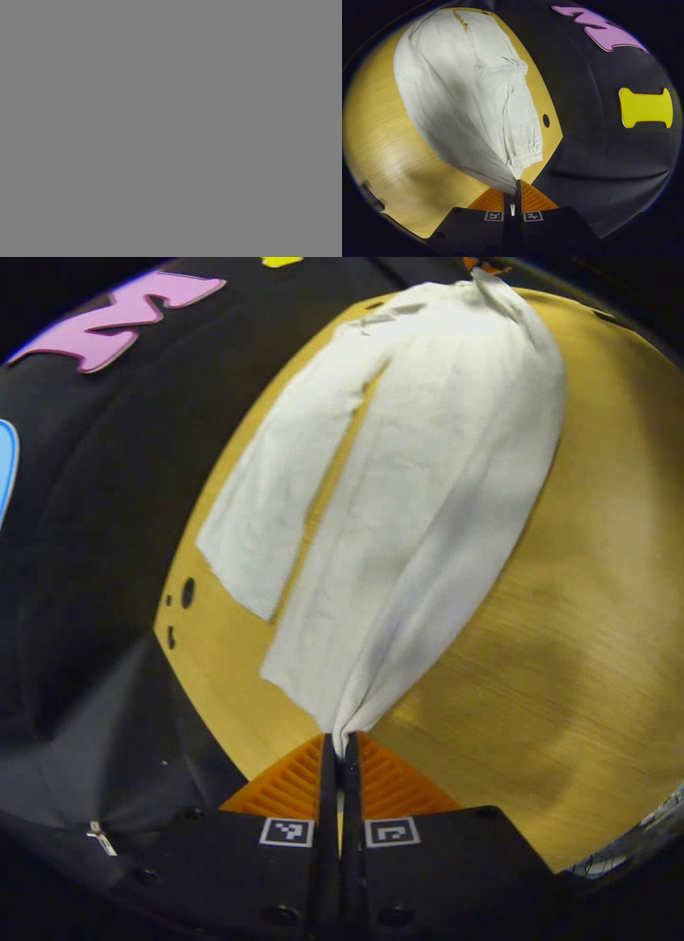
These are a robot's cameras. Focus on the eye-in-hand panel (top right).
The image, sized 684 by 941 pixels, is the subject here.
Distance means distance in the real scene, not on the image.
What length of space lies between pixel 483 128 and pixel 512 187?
0.129m

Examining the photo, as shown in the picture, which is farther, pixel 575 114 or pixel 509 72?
pixel 575 114

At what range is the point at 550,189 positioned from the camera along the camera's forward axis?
53.9 centimetres

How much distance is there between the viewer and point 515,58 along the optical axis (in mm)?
325

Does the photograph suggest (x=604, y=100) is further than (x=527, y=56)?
No

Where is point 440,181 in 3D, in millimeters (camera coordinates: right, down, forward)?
(-112, 92, 131)

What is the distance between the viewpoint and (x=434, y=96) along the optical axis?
5.27 inches

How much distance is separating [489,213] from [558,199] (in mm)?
600

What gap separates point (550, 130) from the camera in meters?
0.451

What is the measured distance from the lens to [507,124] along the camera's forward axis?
24.4 cm

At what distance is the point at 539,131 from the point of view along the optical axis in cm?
32.2

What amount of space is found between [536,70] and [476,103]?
16.03 inches

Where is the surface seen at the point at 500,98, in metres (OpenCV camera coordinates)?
(-0.028, -0.075, 0.247)

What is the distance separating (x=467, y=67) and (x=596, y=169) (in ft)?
2.432

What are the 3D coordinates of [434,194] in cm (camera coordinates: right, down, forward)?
(-12.3, 11.6, 11.6)

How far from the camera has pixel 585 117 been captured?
44.0 centimetres

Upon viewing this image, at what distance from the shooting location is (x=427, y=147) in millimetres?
130

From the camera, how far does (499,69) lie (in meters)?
0.256

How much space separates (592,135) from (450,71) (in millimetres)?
590

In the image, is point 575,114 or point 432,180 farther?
point 575,114

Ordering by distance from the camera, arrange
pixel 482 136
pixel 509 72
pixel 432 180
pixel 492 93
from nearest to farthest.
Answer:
pixel 432 180 < pixel 482 136 < pixel 492 93 < pixel 509 72

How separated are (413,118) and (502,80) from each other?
21.7 centimetres

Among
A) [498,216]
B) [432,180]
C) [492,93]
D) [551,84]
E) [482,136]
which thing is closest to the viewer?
[498,216]
